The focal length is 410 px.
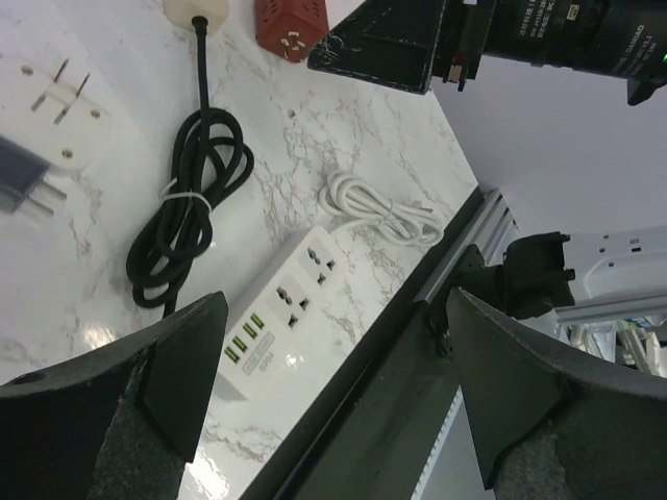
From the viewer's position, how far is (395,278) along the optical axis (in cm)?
47.8

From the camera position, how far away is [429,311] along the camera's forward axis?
1.639ft

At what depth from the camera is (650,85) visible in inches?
9.36

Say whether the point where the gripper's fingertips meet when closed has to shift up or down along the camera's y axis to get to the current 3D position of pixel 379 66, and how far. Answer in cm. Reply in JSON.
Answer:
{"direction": "up", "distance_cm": 12.6}

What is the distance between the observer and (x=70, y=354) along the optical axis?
0.774ft

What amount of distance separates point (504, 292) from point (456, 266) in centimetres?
9.5

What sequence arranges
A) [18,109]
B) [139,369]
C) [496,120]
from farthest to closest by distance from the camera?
1. [496,120]
2. [18,109]
3. [139,369]

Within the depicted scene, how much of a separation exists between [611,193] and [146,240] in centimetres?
72.6

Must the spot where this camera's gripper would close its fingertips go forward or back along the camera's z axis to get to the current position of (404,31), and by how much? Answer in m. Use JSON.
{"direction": "forward", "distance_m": 0.075}

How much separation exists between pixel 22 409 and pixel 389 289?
42.2cm

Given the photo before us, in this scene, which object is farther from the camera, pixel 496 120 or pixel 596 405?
pixel 496 120

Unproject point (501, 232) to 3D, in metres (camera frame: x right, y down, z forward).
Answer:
(0.291, -0.033, 0.730)

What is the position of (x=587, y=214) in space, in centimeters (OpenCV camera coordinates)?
(44.2, -6.7, 72.3)

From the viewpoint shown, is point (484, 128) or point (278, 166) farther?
point (484, 128)

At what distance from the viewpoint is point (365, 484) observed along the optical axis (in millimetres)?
362

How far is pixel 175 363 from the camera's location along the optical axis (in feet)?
0.343

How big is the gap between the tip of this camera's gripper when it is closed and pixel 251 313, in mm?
161

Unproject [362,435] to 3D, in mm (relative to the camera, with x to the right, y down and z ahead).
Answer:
(21, 170, 375)

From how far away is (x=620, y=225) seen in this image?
703mm

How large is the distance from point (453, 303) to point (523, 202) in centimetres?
70.8

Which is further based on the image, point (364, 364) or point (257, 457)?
point (364, 364)

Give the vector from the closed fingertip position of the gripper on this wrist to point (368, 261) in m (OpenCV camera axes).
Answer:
(0.033, -0.007, 0.301)

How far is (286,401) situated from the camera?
13.05 inches

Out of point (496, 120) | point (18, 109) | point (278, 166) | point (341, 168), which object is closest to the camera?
point (18, 109)

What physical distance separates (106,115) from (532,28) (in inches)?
10.62

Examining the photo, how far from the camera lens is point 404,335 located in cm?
45.9

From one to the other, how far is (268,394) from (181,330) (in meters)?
0.232
